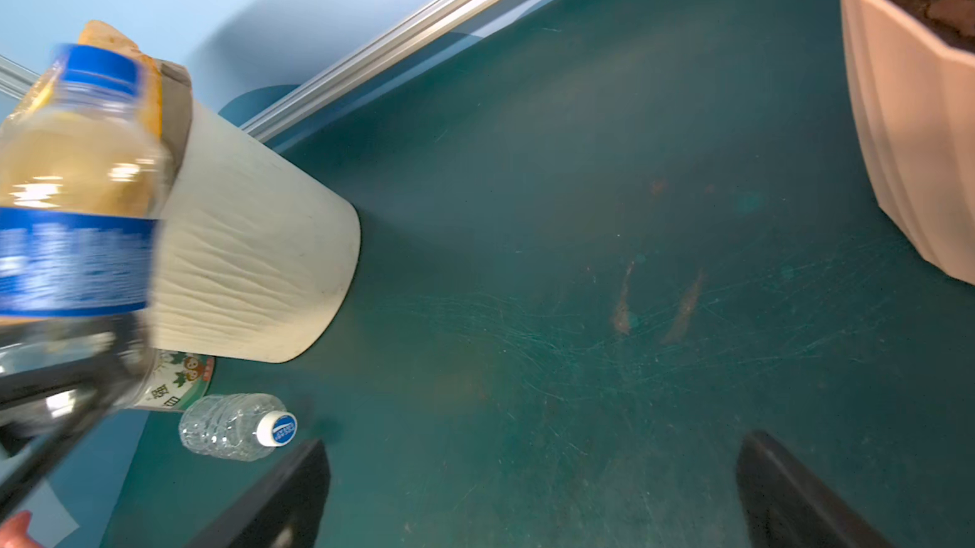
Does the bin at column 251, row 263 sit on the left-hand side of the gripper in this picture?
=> yes
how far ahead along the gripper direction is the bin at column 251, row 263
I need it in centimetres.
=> 30.0 centimetres
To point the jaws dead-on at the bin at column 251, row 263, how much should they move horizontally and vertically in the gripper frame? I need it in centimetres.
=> 27.1 centimetres to the left and 13.1 centimetres down
